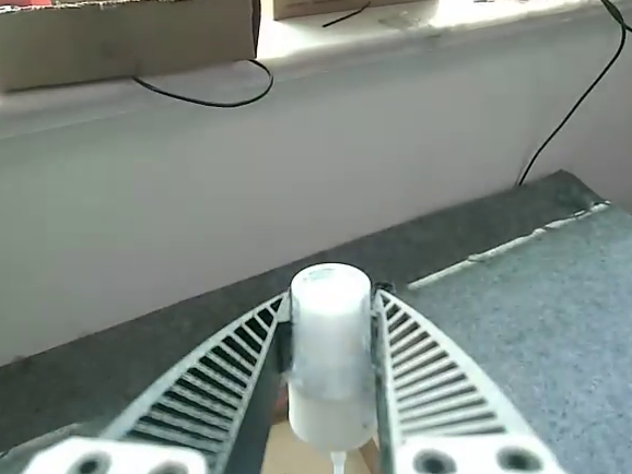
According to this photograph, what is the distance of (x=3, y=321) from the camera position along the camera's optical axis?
0.46 m

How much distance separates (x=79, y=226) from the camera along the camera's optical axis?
437 mm

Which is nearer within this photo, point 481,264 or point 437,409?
point 437,409

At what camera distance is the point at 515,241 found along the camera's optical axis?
2.049 feet

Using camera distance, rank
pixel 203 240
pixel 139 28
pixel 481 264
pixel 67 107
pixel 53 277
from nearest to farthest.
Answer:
pixel 139 28 < pixel 67 107 < pixel 53 277 < pixel 203 240 < pixel 481 264

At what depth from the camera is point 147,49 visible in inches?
12.76

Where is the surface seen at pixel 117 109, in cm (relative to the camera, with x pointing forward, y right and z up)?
(35.7, -14.4, 9.3)

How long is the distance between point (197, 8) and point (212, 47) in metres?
0.03

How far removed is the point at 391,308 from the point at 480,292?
0.47 meters

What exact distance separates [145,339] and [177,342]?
0.03 m

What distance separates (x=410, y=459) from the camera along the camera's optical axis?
0.246 ft

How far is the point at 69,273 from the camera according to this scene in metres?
0.46

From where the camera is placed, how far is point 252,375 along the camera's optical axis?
105mm

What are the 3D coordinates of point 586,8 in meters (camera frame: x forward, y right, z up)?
(0.512, 0.279, 0.236)

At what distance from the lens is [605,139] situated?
74.4cm

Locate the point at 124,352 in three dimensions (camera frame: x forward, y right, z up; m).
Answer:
(0.496, -0.193, -0.116)

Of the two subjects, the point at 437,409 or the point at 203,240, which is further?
the point at 203,240

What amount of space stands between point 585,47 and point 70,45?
585mm

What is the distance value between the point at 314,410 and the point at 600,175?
82.2cm

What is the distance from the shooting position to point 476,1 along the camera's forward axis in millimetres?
479

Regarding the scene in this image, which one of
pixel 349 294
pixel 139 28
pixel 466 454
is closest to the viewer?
pixel 466 454

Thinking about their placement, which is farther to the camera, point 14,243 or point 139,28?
point 14,243

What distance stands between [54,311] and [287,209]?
9.96 inches
